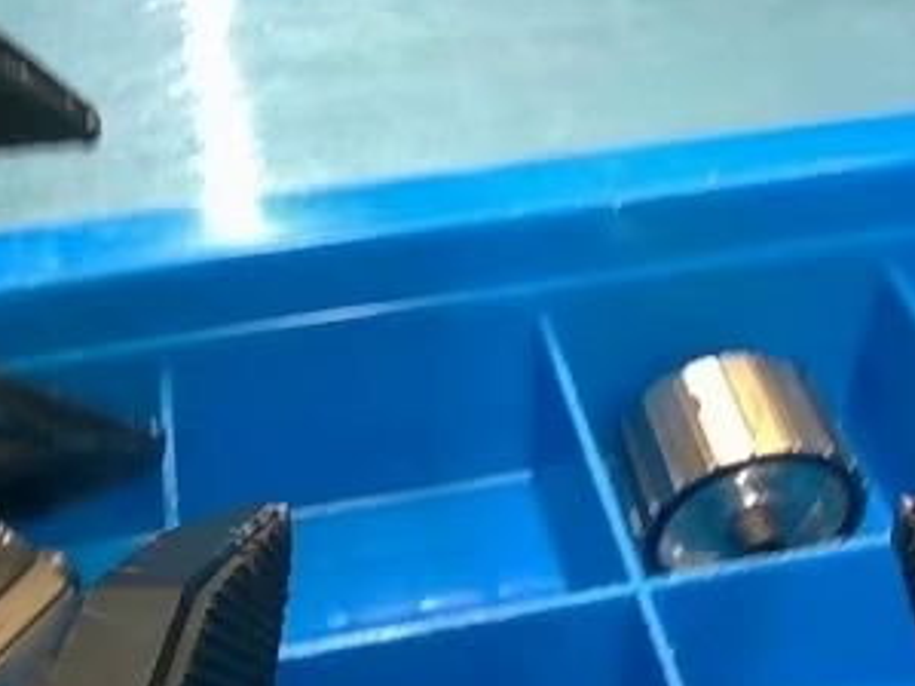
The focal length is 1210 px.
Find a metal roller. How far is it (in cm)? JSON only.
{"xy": [742, 467], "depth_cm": 16.7}
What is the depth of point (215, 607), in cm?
8.2
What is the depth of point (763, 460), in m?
0.167
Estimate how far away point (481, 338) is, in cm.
18.0
